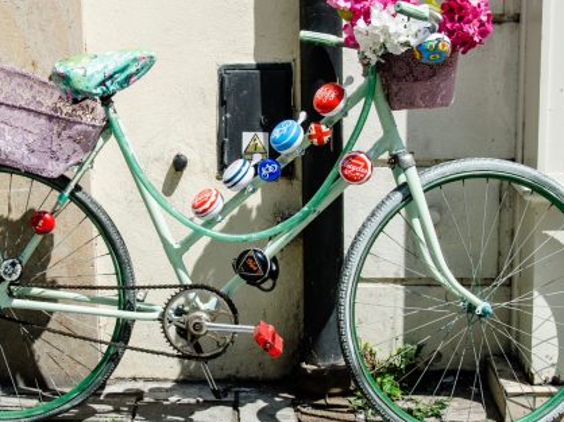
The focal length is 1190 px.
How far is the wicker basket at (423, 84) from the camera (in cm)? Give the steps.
Opposite edges: (379, 75), (456, 75)
Physical size ≈ 25.8 cm
Size in the image = 456 - 379 = 77 px
Distance from the camera = focal length · physical size / size in the image = 1190 · 25.8 / 77 = 398.7 cm
